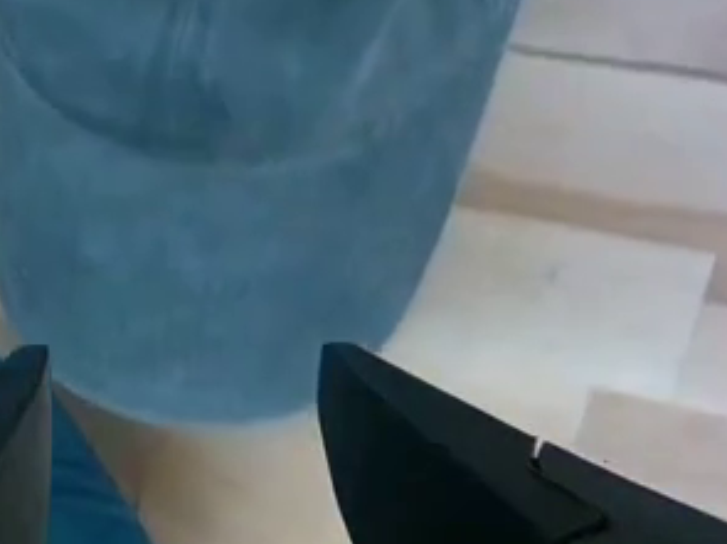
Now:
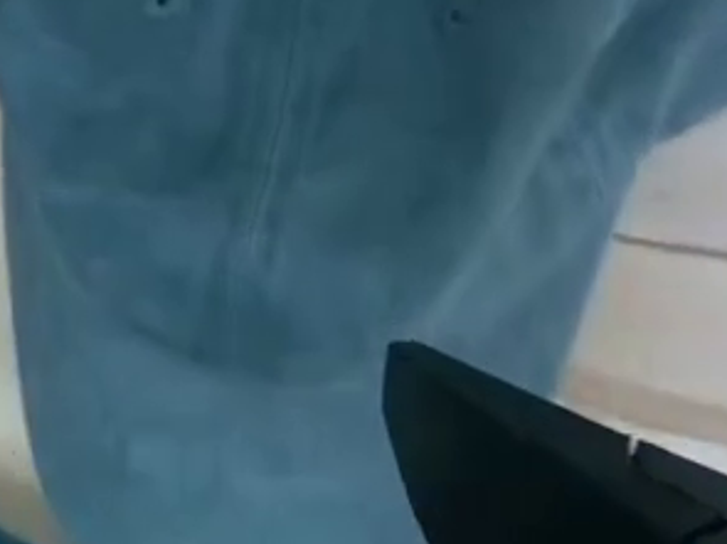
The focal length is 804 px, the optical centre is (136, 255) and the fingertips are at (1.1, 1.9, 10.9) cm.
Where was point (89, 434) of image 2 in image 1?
[42, 233]
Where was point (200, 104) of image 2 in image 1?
out of view
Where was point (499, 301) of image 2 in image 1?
[407, 93]
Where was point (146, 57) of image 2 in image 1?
out of view
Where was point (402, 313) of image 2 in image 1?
[324, 96]
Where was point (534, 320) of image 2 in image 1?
[439, 121]
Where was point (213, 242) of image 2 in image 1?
[154, 35]
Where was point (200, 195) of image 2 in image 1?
out of view
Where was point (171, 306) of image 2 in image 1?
[116, 97]
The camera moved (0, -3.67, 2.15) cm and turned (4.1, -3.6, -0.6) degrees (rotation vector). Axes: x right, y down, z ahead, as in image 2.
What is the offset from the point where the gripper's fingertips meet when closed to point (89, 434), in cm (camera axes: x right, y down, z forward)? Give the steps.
In image 1: (42, 233)
Lens distortion: small
Corrected for the turn = (42, 233) rotated by (-4.1, 3.6, 0.6) degrees = (93, 290)
Disparity in y = 290 - 434 = -144 px
Pixels from centre = 290 - 255 = 35 px
Depth = (focal length * move down - pixels from centre * move ahead) / disparity = (804 * (-3.67) - 35 * 2.15) / (-144) = (-2950.68 - 75.25) / (-144) = -3025.93 / (-144) = 21.0 cm
Right of the camera = (x - centre x) * depth / focal length = (89 - 136) * 21.0 / 804 = -1.2 cm
Down from the camera = (y - centre y) * depth / focal length = (434 - 255) * 21.0 / 804 = 4.7 cm
Offset = (right, down, depth) - fingertips = (-1.2, 4.7, 21.0) - (1.1, 1.9, 10.9) = (-2.3, 2.8, 10.1) cm
Between the fingers? no
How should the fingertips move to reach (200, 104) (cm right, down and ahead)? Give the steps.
In image 1: out of view, so can't triangulate
Estimated depth ~ 17.5 cm
Right of the camera = (x - centre x) * depth / focal length = (200 - 136) * 17.5 / 804 = 1.4 cm
Down from the camera = (y - centre y) * depth / focal length = (104 - 255) * 17.5 / 804 = -3.3 cm
Offset = (right, down, depth) - fingertips = (1.4, -3.3, 17.5) - (1.1, 1.9, 10.9) = (0.3, -5.2, 6.6) cm
Between the fingers? no
